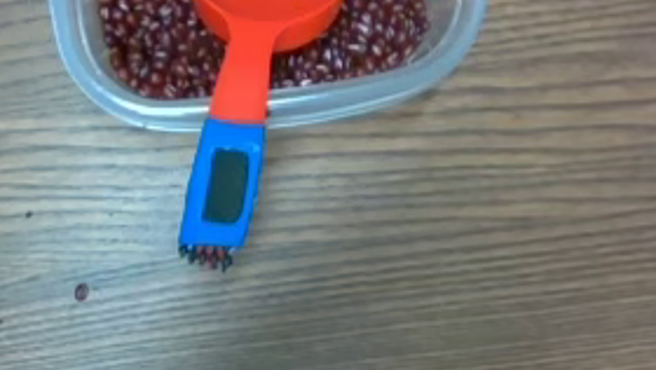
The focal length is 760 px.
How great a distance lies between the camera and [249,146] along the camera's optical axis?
0.263 m

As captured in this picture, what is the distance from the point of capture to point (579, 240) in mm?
369

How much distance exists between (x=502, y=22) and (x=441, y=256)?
11.1 cm

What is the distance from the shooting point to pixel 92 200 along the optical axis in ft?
1.114

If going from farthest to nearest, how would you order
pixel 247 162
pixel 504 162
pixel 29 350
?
pixel 504 162, pixel 29 350, pixel 247 162

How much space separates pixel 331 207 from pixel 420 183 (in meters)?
0.042

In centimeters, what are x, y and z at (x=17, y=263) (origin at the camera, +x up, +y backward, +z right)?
(-3.6, -33.4, -14.3)

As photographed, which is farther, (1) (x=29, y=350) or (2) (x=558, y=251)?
(2) (x=558, y=251)

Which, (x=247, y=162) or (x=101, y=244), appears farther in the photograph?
(x=101, y=244)

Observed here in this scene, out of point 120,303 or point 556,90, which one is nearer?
point 120,303

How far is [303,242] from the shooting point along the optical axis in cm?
35.2

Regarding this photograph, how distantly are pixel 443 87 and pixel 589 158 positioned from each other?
74 mm

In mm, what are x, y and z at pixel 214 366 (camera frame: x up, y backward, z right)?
(-84, -346, -53)

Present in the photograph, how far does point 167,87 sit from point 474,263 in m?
0.161

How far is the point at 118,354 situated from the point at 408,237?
144mm

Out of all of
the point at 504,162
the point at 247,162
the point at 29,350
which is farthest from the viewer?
the point at 504,162

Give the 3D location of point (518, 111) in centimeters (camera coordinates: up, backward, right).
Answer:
(3.4, -36.6, 8.5)

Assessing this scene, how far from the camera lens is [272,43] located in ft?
0.926

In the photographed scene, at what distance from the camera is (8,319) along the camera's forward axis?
1.093 ft

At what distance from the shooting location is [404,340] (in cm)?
35.7

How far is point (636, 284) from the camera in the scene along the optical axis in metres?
0.372

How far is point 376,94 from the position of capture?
0.287 meters

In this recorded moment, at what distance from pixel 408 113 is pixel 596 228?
3.96 inches
